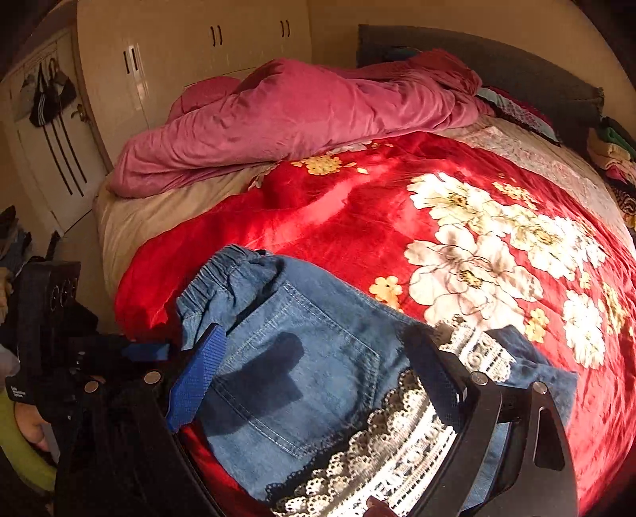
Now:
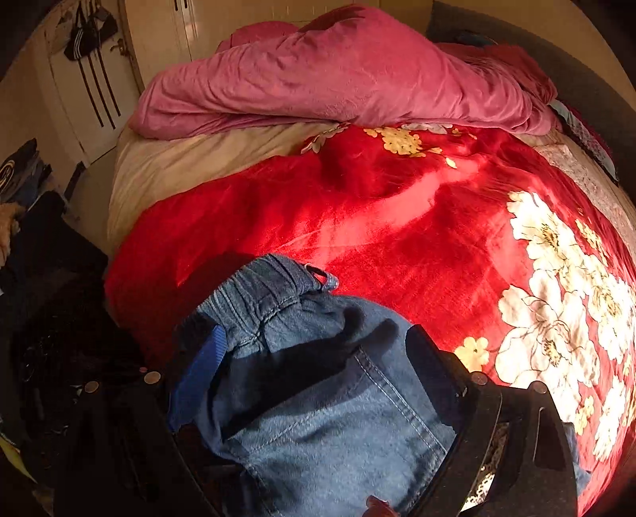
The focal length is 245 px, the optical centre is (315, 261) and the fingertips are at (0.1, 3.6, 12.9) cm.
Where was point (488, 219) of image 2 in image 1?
[388, 200]
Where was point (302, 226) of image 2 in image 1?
[252, 235]
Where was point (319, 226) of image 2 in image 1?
[263, 233]
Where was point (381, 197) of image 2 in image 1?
[303, 206]
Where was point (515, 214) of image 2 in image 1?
[416, 192]
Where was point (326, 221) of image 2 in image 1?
[267, 229]
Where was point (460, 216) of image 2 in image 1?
[365, 204]
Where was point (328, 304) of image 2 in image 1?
[264, 262]
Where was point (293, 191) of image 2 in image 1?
[244, 216]
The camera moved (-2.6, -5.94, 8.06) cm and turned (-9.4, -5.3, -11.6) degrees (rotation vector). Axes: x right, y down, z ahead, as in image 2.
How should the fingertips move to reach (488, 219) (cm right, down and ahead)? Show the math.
In image 1: (388, 200)
Lens distortion: too large to triangulate
Depth ≈ 18.6 cm
Right of the camera ≈ 16.3 cm
Down from the camera ≈ -4.0 cm
Offset = (right, down, depth) − fingertips = (16.3, -4.0, 18.6) − (0.1, 3.6, 12.9) = (16.2, -7.6, 5.7) cm
Between the fingers? no
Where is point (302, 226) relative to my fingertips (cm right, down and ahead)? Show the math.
In image 1: (252, 235)
Lens distortion: small
Without the rotation = (252, 235) rotated by (9.4, 5.3, 11.6) degrees = (284, 184)
Shift in y = 184 − 226 = -42 px
Pixels from centre = 184 − 261 = -77 px
Depth = (focal length × move down − pixels from centre × move ahead) ÷ shift = (245 × (-5.94) − (-77) × 8.06) ÷ (-42) = (-1455.3 − (-620.62)) ÷ (-42) = -834.68 ÷ (-42) = 19.9 cm
Right of the camera = (x − centre x) × depth ÷ focal length = (302 − 315) × 19.9 ÷ 245 = -1.1 cm
Down from the camera = (y − centre y) × depth ÷ focal length = (226 − 261) × 19.9 ÷ 245 = -2.8 cm
Offset = (right, down, depth) − fingertips = (-1.1, -2.8, 19.9) − (0.1, 3.6, 12.9) = (-1.2, -6.4, 7.0) cm
Between the fingers? no
